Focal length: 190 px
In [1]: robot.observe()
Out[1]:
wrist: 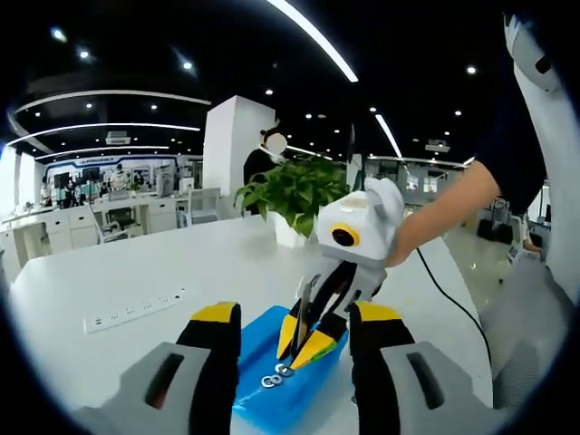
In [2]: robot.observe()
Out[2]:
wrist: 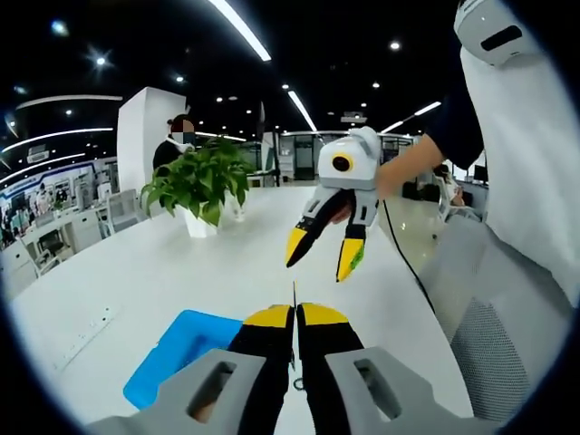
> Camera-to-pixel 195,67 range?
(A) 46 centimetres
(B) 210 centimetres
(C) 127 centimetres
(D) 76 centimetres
B
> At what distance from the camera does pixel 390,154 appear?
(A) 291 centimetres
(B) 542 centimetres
B
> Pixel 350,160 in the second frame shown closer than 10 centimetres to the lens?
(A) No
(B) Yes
A
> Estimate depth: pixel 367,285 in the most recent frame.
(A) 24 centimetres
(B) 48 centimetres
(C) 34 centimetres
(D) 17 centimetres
C
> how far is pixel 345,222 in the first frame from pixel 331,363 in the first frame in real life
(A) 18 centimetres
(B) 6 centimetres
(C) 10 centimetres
A
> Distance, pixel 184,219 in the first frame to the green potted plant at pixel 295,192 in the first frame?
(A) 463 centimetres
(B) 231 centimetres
B
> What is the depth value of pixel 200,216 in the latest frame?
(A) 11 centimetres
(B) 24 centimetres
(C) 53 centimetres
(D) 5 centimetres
C
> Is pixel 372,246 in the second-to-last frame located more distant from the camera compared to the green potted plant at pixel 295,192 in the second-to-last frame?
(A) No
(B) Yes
A
